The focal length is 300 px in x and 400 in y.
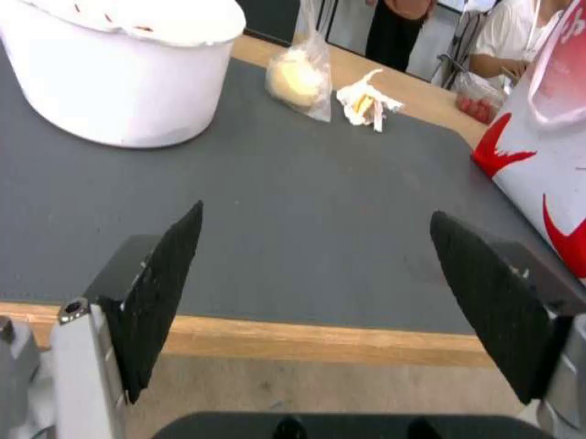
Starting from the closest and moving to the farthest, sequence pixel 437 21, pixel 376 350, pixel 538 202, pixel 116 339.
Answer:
1. pixel 116 339
2. pixel 376 350
3. pixel 538 202
4. pixel 437 21

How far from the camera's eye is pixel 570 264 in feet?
1.310

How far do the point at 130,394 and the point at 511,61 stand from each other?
97.83 inches

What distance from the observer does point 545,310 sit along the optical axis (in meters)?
0.076

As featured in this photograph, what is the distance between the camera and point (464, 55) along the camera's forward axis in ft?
7.107

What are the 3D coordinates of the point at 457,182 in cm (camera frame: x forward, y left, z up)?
(47.5, -26.5, 4.7)

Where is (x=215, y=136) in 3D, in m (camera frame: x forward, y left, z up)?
(0.344, 0.088, 0.074)

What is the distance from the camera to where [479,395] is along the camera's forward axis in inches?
51.98

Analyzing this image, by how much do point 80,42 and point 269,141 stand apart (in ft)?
0.675

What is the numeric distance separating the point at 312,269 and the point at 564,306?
0.197 metres

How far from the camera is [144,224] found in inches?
9.36

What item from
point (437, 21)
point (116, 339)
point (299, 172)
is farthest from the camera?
point (437, 21)

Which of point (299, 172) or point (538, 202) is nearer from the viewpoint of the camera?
point (299, 172)

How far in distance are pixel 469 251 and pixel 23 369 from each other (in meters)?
0.133

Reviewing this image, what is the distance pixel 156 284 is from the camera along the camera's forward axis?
93 mm

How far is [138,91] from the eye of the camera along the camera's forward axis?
0.247 m

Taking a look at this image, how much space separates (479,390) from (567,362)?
5.158 ft

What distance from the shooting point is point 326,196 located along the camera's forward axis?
341 mm

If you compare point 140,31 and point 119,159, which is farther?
point 119,159

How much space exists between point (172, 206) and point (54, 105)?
11.7cm

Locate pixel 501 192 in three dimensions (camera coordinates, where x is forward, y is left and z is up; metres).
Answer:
(0.503, -0.357, 0.036)

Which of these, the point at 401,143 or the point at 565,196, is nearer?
the point at 565,196

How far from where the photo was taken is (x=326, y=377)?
1161 millimetres
